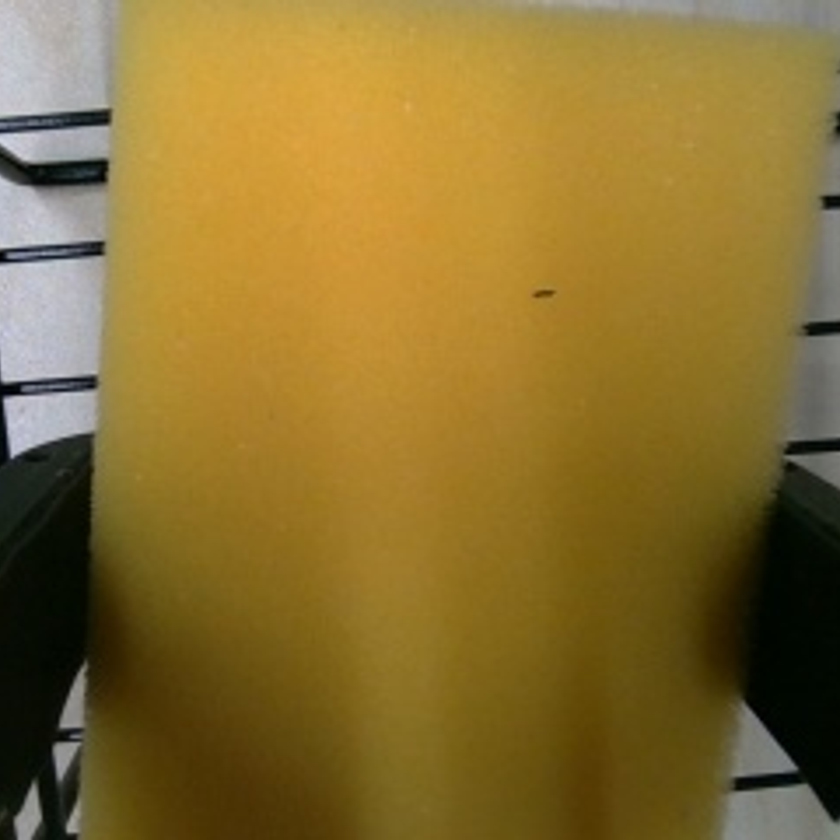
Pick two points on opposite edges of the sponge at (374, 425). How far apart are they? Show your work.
Actual span ~ 6.2 cm
Endpoints: (102, 411), (780, 446)
Span in pixels = sqrt((780 - 102)**2 + (446 - 411)**2) = 679 px
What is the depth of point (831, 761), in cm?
6.6
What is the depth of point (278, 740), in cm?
6.8
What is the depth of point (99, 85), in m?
0.134
